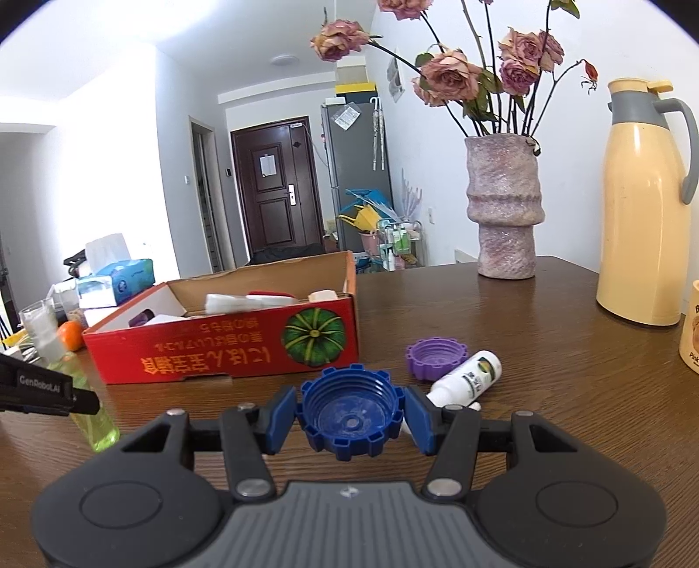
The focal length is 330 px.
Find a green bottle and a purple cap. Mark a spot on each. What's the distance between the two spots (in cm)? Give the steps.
Green bottle: pixel (100, 432), depth ~ 18.7 cm
Purple cap: pixel (433, 358), depth ~ 27.2 cm
Gap in the image plane ~ 27.3 cm
Depth gap = 27.2 - 18.7 = 8.5 cm
Distance = sqrt(gap in the image plane**2 + depth gap**2) = sqrt(27.3**2 + 8.5**2) = 28.6 cm
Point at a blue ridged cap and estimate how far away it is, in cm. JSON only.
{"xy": [348, 411], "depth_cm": 14.3}
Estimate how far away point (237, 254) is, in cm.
427.5
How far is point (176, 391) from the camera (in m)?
0.295
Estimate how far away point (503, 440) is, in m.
0.087
